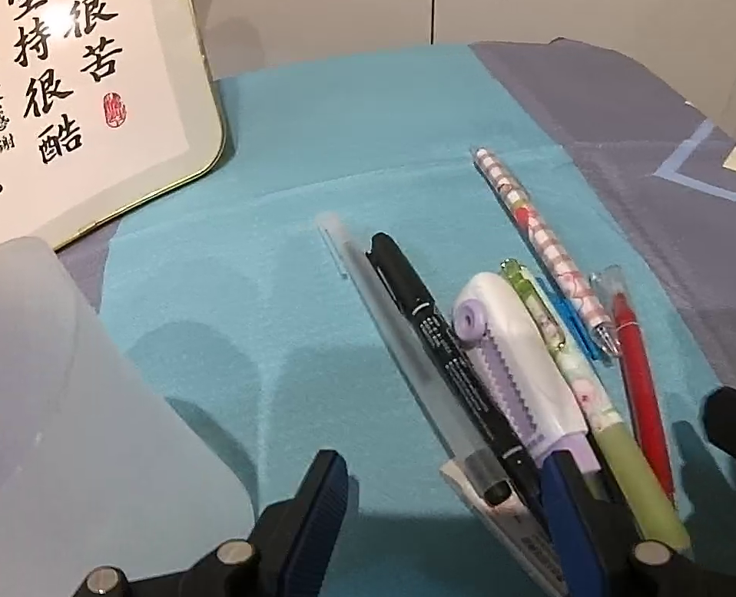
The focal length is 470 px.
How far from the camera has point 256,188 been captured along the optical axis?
0.242 metres

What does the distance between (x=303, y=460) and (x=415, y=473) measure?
0.121ft

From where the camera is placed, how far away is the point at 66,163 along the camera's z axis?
22.0cm

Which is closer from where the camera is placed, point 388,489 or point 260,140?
point 388,489

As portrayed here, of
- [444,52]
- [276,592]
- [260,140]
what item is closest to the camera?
[276,592]

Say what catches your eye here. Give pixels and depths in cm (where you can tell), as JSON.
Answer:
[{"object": "framed calligraphy", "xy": [59, 49]}, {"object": "pens", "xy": [582, 385], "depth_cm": 12.9}, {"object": "teal mat", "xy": [296, 334], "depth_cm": 18.0}, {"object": "frosted cup", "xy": [36, 410]}]

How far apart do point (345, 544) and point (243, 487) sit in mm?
38

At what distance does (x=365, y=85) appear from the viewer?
0.312 metres

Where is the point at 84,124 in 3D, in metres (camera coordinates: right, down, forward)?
(-0.162, -0.099, 0.216)

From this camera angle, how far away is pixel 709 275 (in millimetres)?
178

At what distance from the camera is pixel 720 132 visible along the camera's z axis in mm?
260

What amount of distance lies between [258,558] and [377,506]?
0.221 ft

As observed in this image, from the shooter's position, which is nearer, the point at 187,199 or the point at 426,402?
the point at 426,402

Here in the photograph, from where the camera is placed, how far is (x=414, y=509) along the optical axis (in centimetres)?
13.3

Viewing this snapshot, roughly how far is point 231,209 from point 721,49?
2.264ft

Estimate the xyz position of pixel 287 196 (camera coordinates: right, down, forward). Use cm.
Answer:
(-4.2, -5.2, 23.4)

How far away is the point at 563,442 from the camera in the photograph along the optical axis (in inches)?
4.73

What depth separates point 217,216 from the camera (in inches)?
9.09
